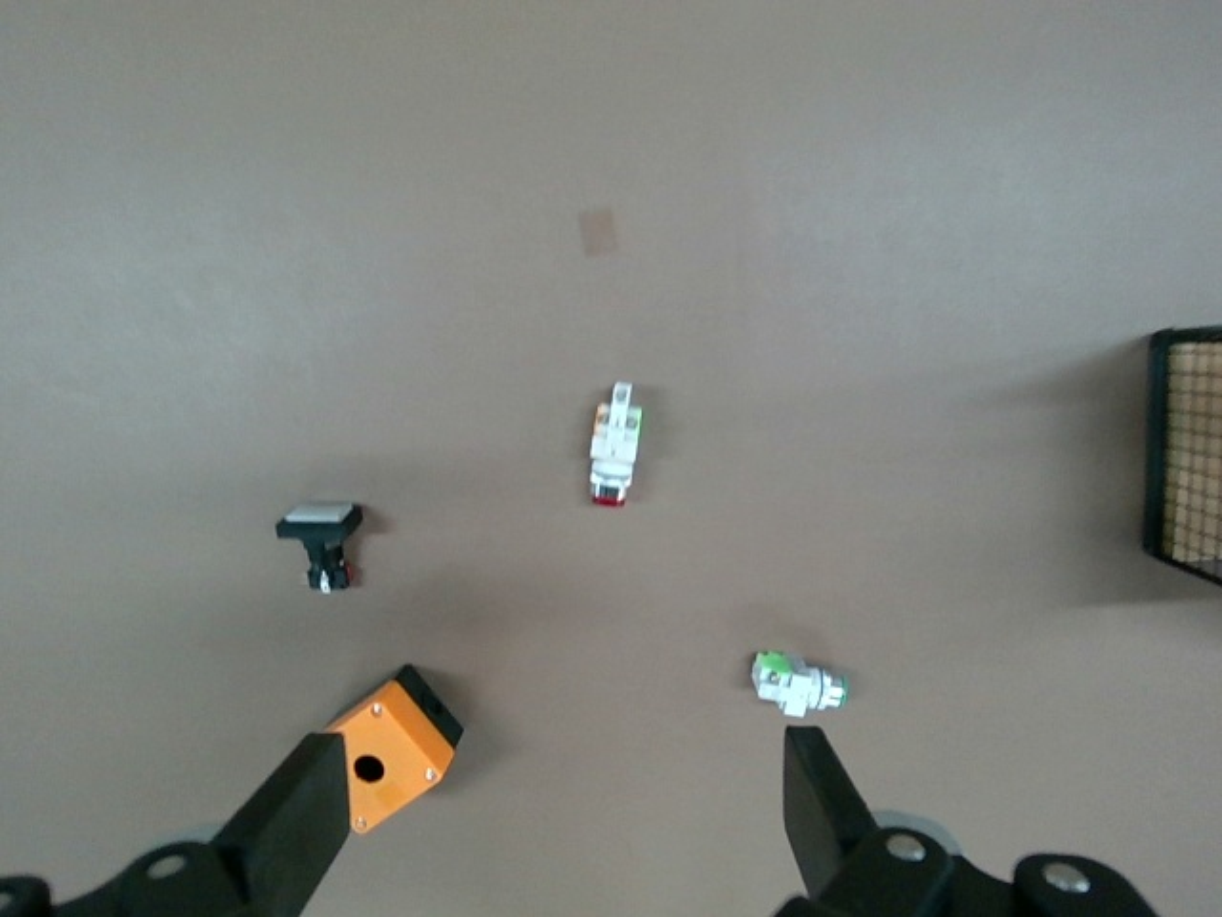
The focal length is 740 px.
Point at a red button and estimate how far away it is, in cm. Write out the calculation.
Position in the image: (613, 444)
Edges: (605, 502), (624, 382)
Apparent size = √((624 − 605)² + (502 − 382)²) = 121 px
Physical size ≈ 8.2 cm
Distance from the camera = focal length × physical size ÷ apparent size = 740 × 8.2 ÷ 121 = 50.1 cm
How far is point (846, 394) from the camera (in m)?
0.509
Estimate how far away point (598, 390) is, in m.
0.516
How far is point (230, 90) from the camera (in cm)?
49.1
